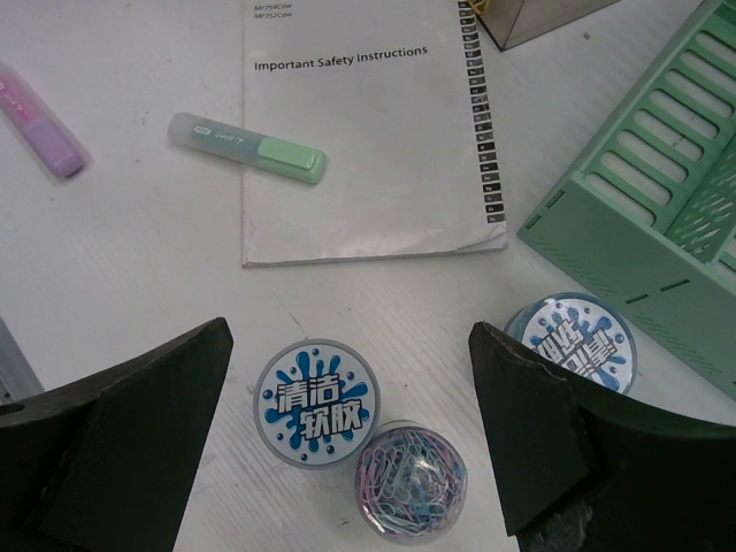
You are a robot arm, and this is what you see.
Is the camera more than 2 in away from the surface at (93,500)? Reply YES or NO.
YES
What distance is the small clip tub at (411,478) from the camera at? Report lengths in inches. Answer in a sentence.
By my estimate, the small clip tub at (411,478) is 9.2 in from the camera.
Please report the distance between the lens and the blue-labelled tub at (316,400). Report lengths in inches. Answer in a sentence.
The estimated depth of the blue-labelled tub at (316,400) from the camera is 8.8 in.
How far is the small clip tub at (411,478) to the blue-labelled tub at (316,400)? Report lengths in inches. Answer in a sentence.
Taking depth into account, the small clip tub at (411,478) and the blue-labelled tub at (316,400) are 2.6 in apart.
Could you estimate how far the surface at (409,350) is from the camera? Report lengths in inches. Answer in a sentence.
The surface at (409,350) has a depth from the camera of 11.8 in.
